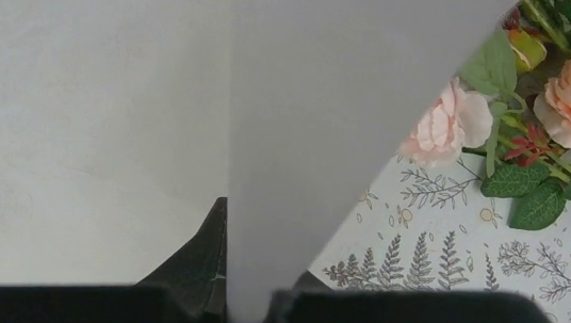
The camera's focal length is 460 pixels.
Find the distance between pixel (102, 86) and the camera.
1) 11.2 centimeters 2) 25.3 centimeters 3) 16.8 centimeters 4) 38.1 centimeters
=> 2) 25.3 centimeters
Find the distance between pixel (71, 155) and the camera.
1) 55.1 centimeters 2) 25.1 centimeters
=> 2) 25.1 centimeters
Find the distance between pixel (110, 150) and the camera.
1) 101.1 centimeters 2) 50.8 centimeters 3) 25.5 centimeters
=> 3) 25.5 centimeters
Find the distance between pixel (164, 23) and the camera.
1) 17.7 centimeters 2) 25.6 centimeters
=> 2) 25.6 centimeters
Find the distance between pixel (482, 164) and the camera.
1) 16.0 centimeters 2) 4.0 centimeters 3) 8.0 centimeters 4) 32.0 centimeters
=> 4) 32.0 centimeters
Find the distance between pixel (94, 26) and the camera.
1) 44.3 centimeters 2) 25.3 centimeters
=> 2) 25.3 centimeters
